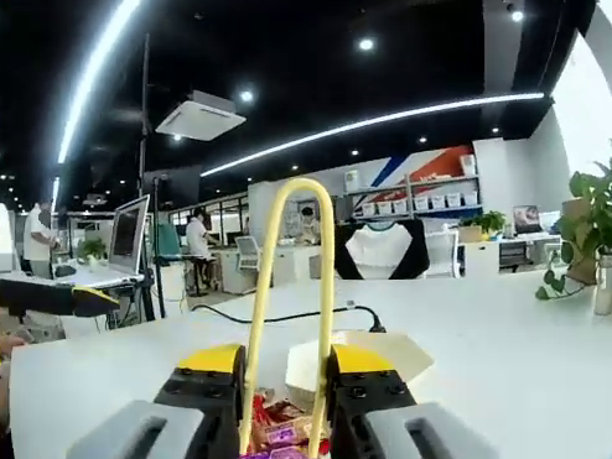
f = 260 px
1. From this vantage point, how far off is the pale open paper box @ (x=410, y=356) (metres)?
0.326 metres
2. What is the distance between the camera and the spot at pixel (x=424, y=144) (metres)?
4.622 metres
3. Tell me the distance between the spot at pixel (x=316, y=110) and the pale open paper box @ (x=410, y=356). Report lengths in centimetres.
390.4 centimetres
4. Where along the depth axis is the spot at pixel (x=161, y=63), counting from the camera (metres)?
2.104 metres
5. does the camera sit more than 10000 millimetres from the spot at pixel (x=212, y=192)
no
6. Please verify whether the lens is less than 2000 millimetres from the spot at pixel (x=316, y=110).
no
